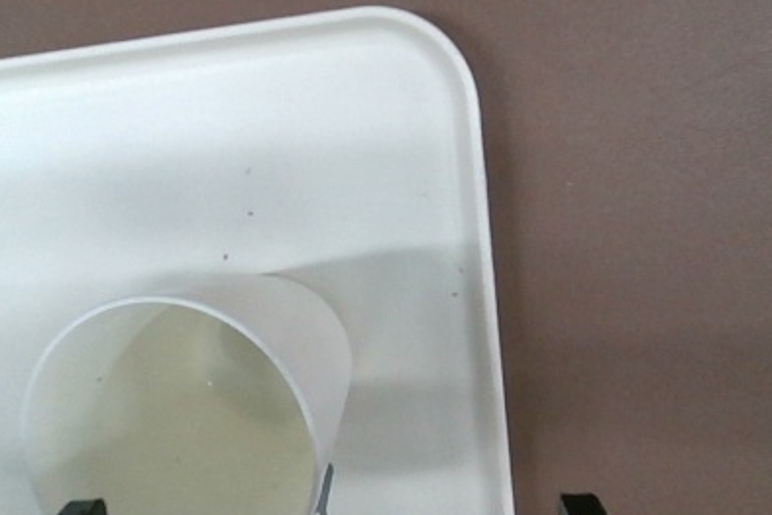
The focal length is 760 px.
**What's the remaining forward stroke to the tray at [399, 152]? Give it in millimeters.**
approx. 88 millimeters

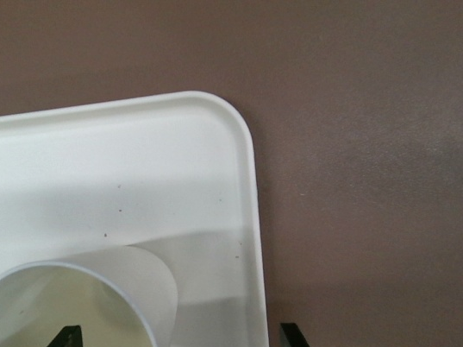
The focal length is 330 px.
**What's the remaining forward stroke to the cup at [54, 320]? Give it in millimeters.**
approx. 7 millimeters

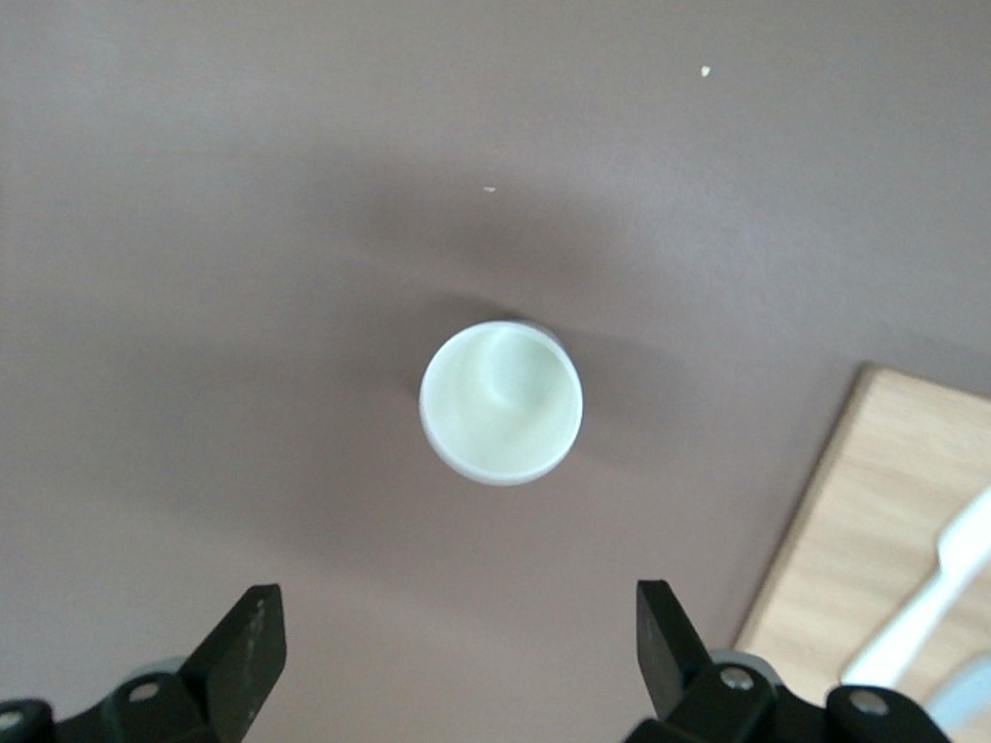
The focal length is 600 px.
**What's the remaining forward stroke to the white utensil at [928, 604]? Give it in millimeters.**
approx. 158 millimeters

